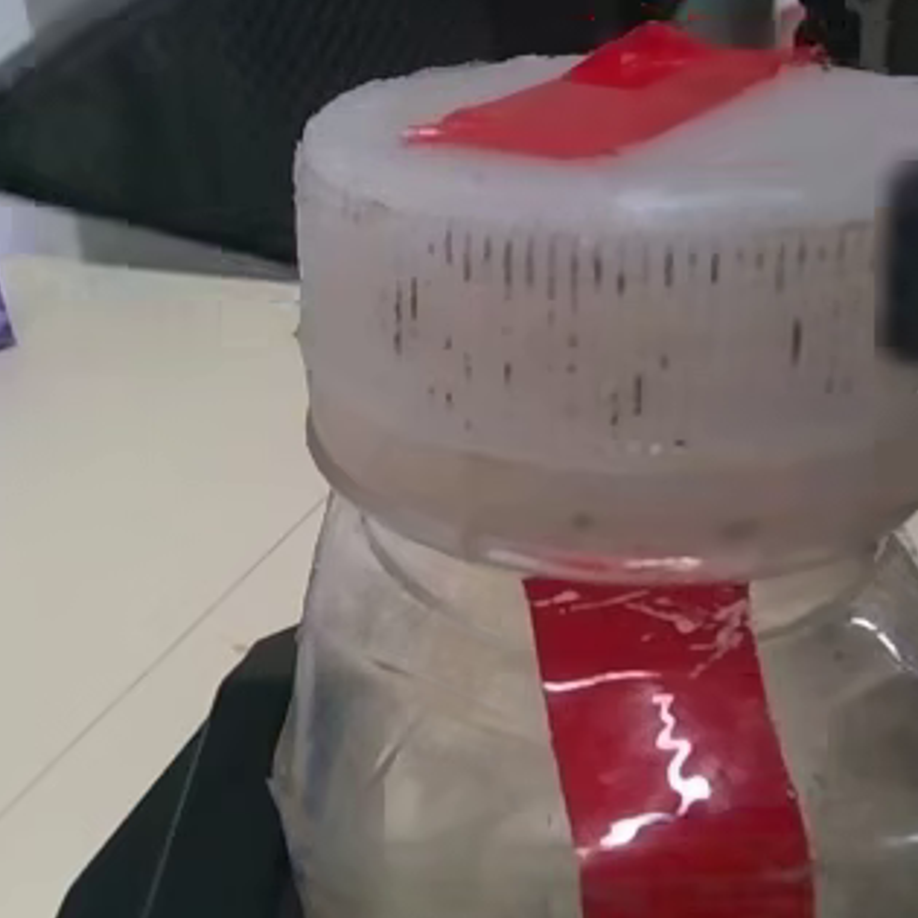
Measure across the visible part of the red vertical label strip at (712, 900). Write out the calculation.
Actual size ≈ 1.1 cm
Endpoints: (584, 916), (813, 888)
Apparent size = √((813 - 584)² + (916 - 888)²) = 231 px
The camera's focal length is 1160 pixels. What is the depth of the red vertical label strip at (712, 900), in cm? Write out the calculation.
Distance = focal length × actual size / apparent size = 1160 × 1.1 / 231 = 5.5 cm
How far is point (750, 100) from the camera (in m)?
0.064
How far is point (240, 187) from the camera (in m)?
0.086
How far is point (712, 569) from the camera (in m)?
0.058
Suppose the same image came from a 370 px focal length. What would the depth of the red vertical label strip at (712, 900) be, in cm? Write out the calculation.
Distance = focal length × actual size / apparent size = 370 × 1.1 / 231 = 1.8 cm
